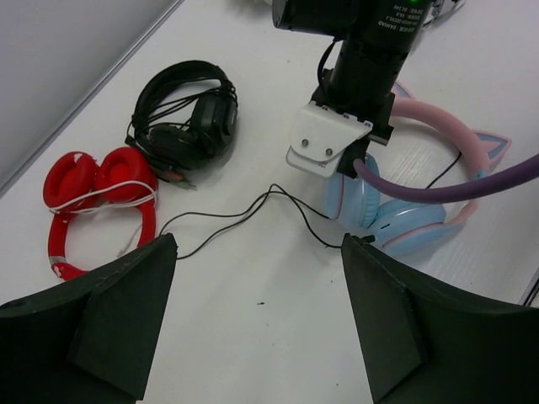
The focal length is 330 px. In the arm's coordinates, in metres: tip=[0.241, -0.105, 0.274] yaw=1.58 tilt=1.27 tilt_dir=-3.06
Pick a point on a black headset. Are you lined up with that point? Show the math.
Black headset: at (174, 147)
Spot straight below the gripper: (320, 302)
Offset right in the picture ≈ -0.168 m
Offset up in the picture ≈ 0.192 m
Picture right, in the arm's axes = (cos(yaw), sin(yaw)) = (cos(1.58), sin(1.58)) = (-0.009, 1.000)
Picture up, in the arm's axes = (-sin(yaw), cos(yaw)) = (-1.000, -0.009)
Move = offset right * picture right + offset up * picture up = -0.168 * (-0.009, 1.000) + 0.192 * (-1.000, -0.009) = (-0.190, -0.170) m
Goal = tip + move = (0.241, -0.105) + (-0.190, -0.170) = (0.051, -0.275) m
Length of the move = sqrt((-0.190)^2 + (-0.170)^2) = 0.255 m
Lined up (within 0.02 m)? 0.255 >= 0.02, so no
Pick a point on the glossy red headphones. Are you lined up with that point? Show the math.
Glossy red headphones: at (124, 180)
Spot straight below the gripper: (320, 302)
Offset right in the picture ≈ -0.250 m
Offset up in the picture ≈ 0.161 m
Picture right, in the arm's axes = (cos(yaw), sin(yaw)) = (cos(1.58), sin(1.58)) = (-0.009, 1.000)
Picture up, in the arm's axes = (-sin(yaw), cos(yaw)) = (-1.000, -0.009)
Move = offset right * picture right + offset up * picture up = -0.250 * (-0.009, 1.000) + 0.161 * (-1.000, -0.009) = (-0.159, -0.251) m
Goal = tip + move = (0.241, -0.105) + (-0.159, -0.251) = (0.082, -0.356) m
Length of the move = sqrt((-0.159)^2 + (-0.251)^2) = 0.297 m
Lined up (within 0.02 m)? 0.297 >= 0.02, so no
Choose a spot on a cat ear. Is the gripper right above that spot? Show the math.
Cat ear: at (497, 145)
Spot straight below the gripper: (320, 302)
Offset right in the picture ≈ 0.236 m
Offset up in the picture ≈ 0.182 m
Picture right, in the arm's axes = (cos(yaw), sin(yaw)) = (cos(1.58), sin(1.58)) = (-0.009, 1.000)
Picture up, in the arm's axes = (-sin(yaw), cos(yaw)) = (-1.000, -0.009)
Move = offset right * picture right + offset up * picture up = 0.236 * (-0.009, 1.000) + 0.182 * (-1.000, -0.009) = (-0.184, 0.234) m
Goal = tip + move = (0.241, -0.105) + (-0.184, 0.234) = (0.057, 0.129) m
Length of the move = sqrt((-0.184)^2 + 0.234^2) = 0.298 m
Lined up (within 0.02 m)? 0.298 >= 0.02, so no
